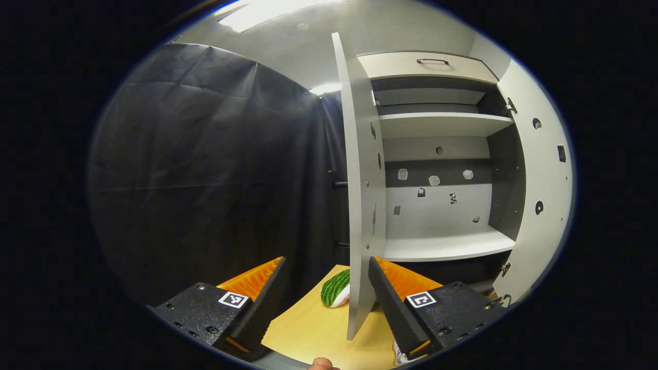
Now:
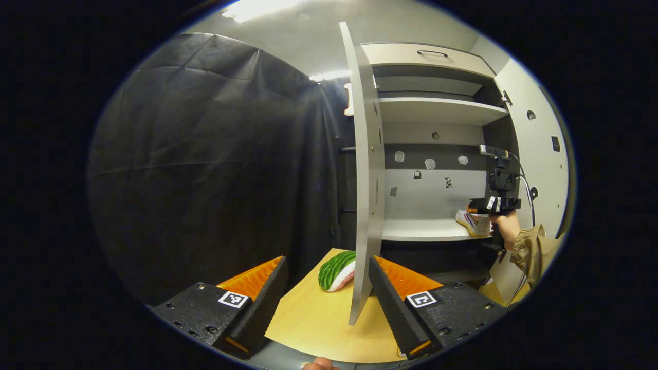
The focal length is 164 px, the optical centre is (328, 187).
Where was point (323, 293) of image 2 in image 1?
[325, 309]
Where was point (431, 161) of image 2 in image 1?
[435, 177]
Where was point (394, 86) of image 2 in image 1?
[394, 100]
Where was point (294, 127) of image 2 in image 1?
[296, 146]
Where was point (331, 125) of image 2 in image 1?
[334, 143]
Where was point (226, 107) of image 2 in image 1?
[224, 128]
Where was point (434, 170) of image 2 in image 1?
[438, 186]
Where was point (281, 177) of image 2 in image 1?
[283, 196]
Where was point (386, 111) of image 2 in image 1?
[387, 127]
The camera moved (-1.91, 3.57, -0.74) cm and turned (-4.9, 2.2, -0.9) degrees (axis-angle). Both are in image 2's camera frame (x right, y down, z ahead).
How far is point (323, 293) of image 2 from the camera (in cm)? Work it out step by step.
Match in image 1: (325, 309)
Lens distortion: too large to triangulate
Estimated depth: about 61.0 cm
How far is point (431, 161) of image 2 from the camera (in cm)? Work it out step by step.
Match in image 1: (435, 177)
Lens distortion: too large to triangulate
Estimated depth: about 54.7 cm
